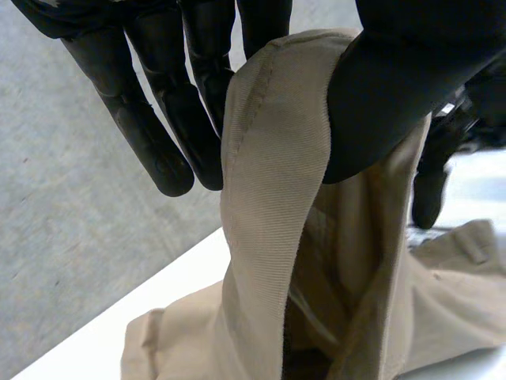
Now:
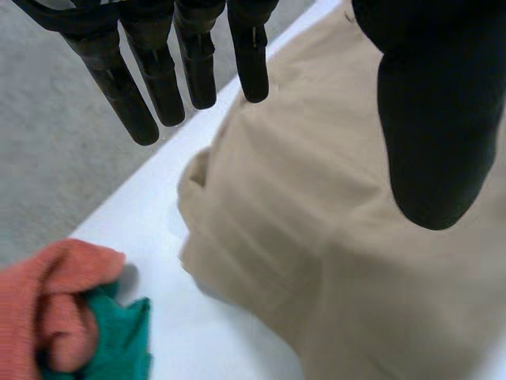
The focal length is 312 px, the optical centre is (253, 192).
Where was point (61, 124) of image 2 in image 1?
[41, 261]
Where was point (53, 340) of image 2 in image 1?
out of view
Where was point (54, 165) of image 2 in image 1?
[18, 301]
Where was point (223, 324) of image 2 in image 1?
out of view
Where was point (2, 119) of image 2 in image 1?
out of view
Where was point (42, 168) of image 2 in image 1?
[4, 303]
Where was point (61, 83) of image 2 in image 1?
[54, 223]
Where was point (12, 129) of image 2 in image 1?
out of view
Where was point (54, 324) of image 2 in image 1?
out of view
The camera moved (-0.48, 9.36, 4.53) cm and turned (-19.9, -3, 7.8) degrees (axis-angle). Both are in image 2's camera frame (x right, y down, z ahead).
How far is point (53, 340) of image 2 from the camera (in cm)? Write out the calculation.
Match in image 1: out of view, so can't triangulate
Depth by eye ≈ 26.2 cm
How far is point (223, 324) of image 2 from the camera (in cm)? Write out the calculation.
Match in image 1: out of view, so can't triangulate
Depth by eye ≈ 25.4 cm
